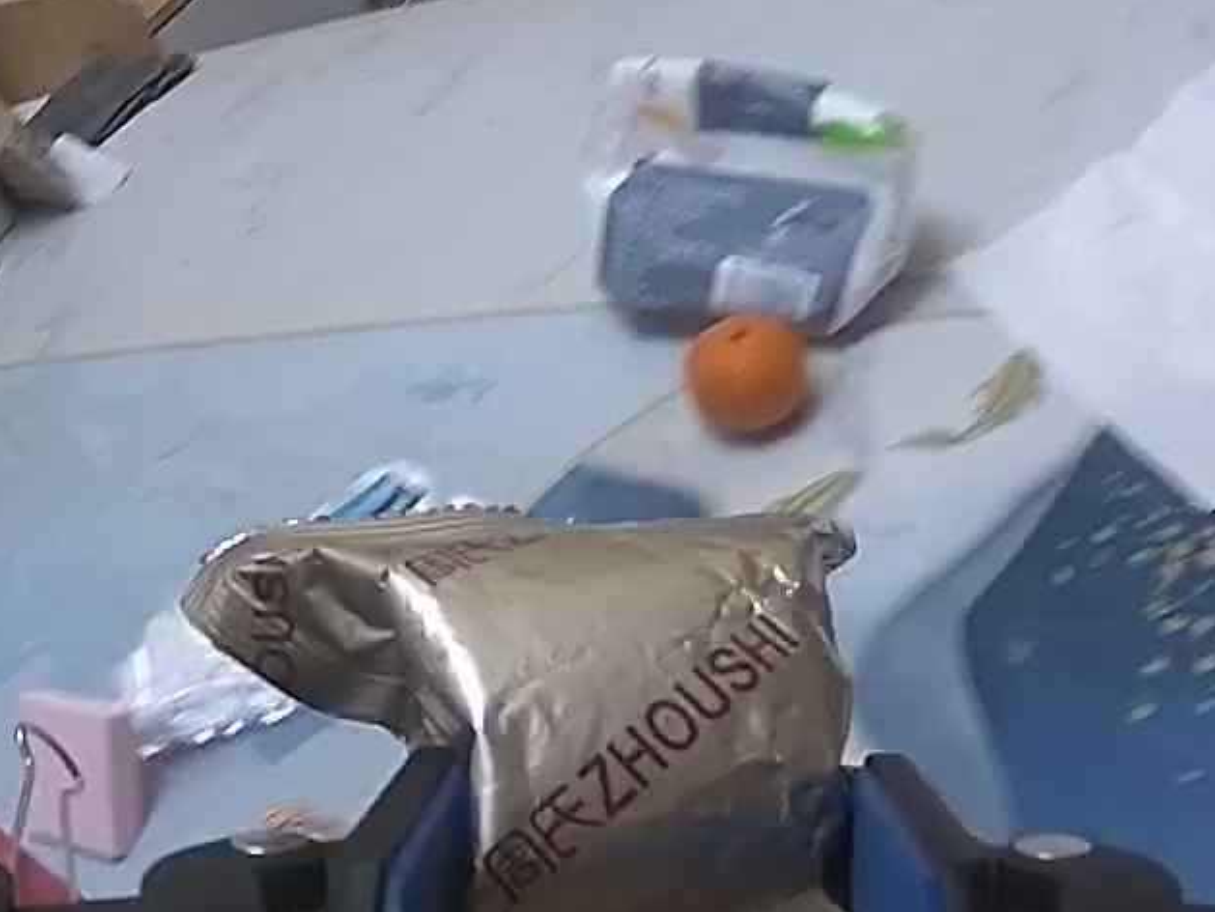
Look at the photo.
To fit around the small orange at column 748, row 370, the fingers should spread 1.4 inches.
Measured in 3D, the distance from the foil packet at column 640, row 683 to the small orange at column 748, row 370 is 10.9 inches.
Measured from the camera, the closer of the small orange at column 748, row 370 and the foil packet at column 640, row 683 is the foil packet.
